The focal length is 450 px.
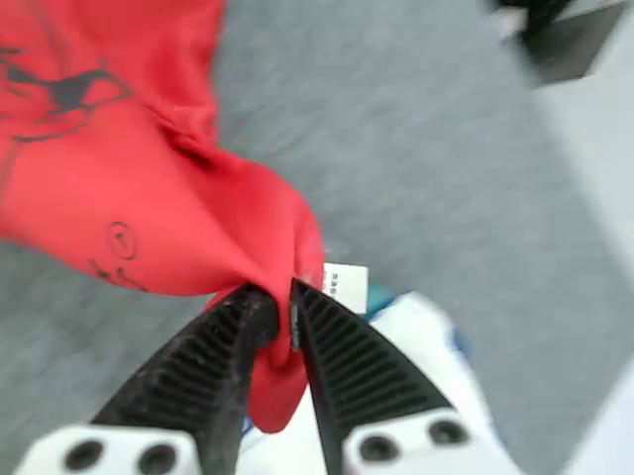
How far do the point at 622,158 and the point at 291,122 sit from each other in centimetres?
70.5

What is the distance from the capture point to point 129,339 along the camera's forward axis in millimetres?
272

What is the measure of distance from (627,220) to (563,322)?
12.51 inches

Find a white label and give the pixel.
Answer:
[344, 283]

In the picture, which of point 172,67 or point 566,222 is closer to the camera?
point 172,67

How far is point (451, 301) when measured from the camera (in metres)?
0.40

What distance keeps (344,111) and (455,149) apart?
11.2 cm

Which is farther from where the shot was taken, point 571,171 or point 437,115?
point 571,171

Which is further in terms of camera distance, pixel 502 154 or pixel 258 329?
pixel 502 154

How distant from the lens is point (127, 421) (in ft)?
0.27

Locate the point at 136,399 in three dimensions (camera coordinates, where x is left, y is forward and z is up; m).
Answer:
(0.033, 0.086, -0.032)

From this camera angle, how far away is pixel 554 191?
444 millimetres

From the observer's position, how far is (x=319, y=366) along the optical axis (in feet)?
0.33

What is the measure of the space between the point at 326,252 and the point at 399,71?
0.15m

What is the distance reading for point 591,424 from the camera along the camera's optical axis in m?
0.51

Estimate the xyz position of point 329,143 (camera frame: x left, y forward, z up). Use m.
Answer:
(-0.013, 0.321, 0.063)

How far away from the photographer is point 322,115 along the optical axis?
1.039 feet

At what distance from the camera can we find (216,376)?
0.313 feet

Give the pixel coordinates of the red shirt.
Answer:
(120, 198)
